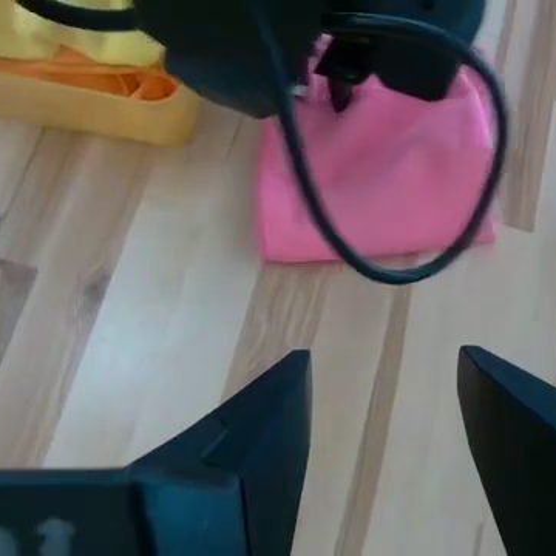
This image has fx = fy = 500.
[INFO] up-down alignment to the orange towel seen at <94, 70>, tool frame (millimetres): up 73
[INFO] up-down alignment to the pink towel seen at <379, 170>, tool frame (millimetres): up 11
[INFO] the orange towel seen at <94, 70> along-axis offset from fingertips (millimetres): 207
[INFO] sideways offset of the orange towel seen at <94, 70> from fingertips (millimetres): left 147
